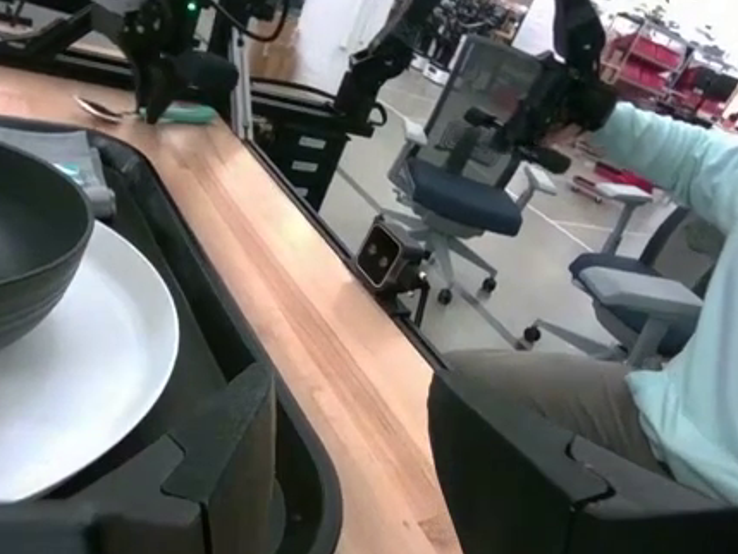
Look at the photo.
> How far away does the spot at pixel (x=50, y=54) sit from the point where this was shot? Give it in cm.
About 62.4 cm.
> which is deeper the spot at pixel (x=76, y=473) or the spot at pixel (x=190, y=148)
That's the spot at pixel (x=190, y=148).
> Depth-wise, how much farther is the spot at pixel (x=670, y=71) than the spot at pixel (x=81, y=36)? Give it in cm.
Just about 360.1 cm.
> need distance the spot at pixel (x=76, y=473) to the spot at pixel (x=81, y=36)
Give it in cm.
Estimated: 59.3 cm.
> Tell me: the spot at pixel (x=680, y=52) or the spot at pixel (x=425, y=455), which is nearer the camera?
The spot at pixel (x=425, y=455) is nearer.
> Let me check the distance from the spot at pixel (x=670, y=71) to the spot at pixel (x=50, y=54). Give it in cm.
roughly 455.1 cm
